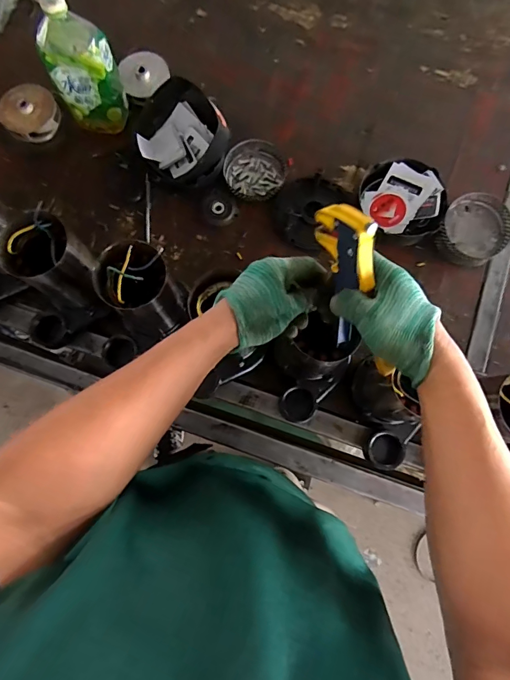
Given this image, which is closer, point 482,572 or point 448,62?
point 482,572

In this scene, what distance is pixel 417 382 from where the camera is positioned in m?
0.373

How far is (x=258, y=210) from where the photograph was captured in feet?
2.312

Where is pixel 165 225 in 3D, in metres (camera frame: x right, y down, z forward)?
(-0.155, -0.199, 0.705)

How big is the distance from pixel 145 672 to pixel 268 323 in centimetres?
29.0

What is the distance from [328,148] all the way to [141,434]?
61.5cm

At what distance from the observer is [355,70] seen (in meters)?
0.751

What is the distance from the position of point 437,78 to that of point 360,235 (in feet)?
2.042

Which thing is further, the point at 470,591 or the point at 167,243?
the point at 167,243

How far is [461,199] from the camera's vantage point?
67.0 cm

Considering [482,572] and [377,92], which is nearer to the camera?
[482,572]

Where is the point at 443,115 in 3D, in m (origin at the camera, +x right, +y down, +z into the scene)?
(0.339, -0.404, 0.731)

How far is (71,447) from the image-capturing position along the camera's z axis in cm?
31.8

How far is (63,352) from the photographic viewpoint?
1185 millimetres

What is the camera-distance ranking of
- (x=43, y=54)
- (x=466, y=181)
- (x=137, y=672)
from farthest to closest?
(x=466, y=181), (x=43, y=54), (x=137, y=672)

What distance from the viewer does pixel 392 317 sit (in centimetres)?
35.7

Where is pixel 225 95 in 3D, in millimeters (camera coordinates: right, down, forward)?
(-55, -458, 762)

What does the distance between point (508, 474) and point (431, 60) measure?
0.784 meters

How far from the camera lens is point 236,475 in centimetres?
41.4

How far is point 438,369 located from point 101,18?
884mm

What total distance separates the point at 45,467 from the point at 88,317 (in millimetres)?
379

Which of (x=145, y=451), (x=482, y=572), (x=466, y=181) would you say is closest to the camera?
(x=482, y=572)

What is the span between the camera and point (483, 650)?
11.25 inches
